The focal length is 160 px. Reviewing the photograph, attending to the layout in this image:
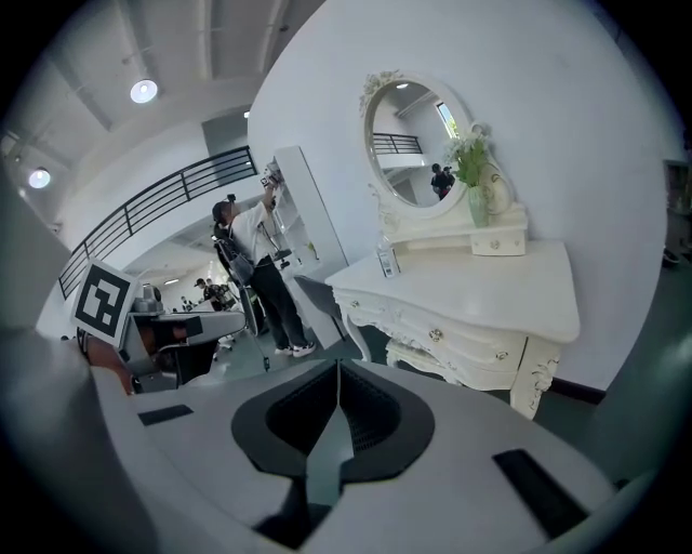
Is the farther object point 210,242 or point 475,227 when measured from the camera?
point 210,242

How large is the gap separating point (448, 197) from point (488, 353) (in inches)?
22.38

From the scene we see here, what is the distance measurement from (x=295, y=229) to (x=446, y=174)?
69.62 inches

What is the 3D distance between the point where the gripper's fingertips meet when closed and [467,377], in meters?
0.440

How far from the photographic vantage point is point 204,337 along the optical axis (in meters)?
0.141

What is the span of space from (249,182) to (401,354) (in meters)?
3.908

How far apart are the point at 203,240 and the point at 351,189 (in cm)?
444.1

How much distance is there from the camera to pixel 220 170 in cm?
260.1

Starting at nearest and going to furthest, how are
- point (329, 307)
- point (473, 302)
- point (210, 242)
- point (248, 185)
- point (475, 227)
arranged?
point (473, 302) → point (475, 227) → point (329, 307) → point (248, 185) → point (210, 242)

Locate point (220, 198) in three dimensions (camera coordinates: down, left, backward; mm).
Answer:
(-1591, 2518, -2646)

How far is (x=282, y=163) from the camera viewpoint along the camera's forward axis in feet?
4.057

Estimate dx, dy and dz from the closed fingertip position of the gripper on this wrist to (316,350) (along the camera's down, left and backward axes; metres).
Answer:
(0.702, 0.289, -1.496)

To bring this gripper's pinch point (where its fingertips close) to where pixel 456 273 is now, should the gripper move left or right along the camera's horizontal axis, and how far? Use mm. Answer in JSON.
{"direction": "right", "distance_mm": 334}

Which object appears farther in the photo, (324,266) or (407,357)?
(324,266)

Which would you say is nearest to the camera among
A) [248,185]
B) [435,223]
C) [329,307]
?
[435,223]

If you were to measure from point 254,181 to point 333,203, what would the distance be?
2796 mm

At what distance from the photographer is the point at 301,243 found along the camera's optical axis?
6.645ft

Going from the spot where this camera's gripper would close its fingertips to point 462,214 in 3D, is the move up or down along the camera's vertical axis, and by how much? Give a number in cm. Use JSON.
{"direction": "up", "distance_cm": 29.6}

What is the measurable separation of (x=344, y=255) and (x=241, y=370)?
1.894 metres

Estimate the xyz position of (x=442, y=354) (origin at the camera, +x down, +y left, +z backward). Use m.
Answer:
(0.214, -0.271, -0.389)

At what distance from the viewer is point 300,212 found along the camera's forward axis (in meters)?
1.352

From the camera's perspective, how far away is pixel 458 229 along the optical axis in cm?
49.2

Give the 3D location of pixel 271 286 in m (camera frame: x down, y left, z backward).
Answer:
(0.078, 0.641, -1.368)

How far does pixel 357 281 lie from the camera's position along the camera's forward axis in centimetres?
71.1

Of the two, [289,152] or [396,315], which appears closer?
[396,315]

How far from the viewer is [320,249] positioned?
1464 mm

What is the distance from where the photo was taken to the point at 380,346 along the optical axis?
1.312m
